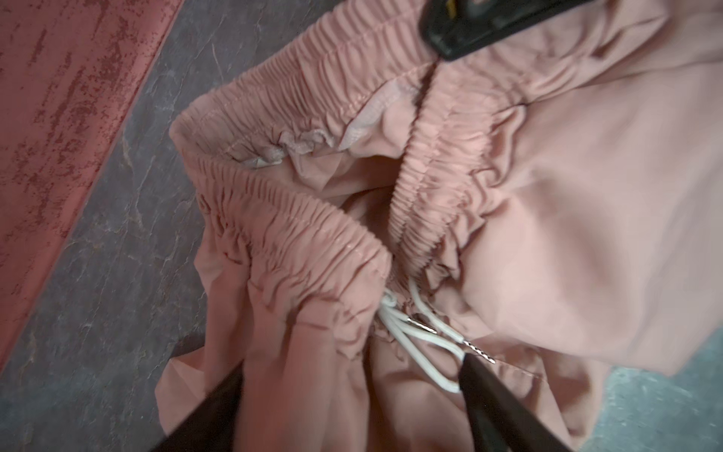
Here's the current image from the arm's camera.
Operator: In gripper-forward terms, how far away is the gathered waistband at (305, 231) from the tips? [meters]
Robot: The gathered waistband at (305, 231) is 0.019 m ahead.
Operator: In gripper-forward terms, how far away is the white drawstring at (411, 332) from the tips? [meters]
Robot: The white drawstring at (411, 332) is 0.051 m ahead.
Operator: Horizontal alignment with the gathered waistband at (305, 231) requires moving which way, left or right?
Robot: I'd say left.
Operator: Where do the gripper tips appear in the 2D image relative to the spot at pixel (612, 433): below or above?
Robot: The gripper tips appear above the spot at pixel (612, 433) in the 2D image.
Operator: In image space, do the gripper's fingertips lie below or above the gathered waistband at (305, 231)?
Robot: The gripper's fingertips appear below the gathered waistband at (305, 231) in the camera image.
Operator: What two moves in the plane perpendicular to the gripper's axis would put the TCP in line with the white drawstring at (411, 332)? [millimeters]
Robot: Aligning the claw with the white drawstring at (411, 332) in the gripper's frame takes 34 mm to the right and 39 mm down.
